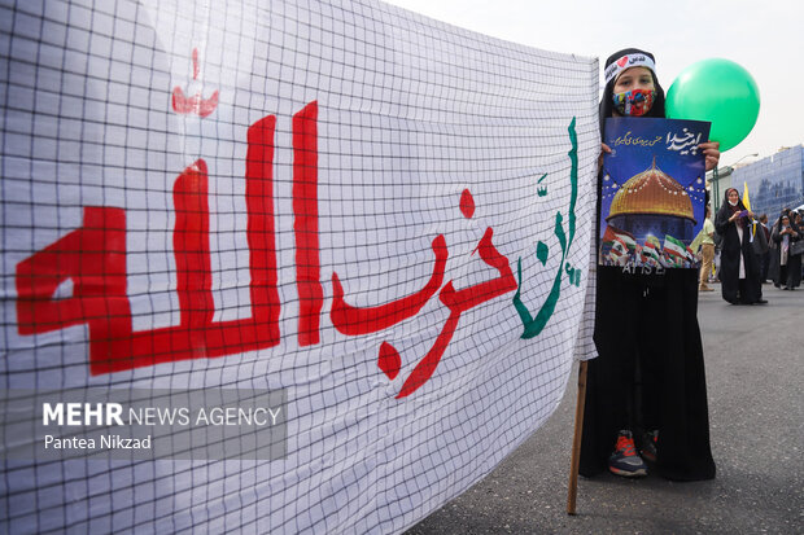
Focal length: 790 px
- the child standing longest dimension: 1.3 m
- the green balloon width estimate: 0.3 m
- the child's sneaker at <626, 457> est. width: 0.1 m
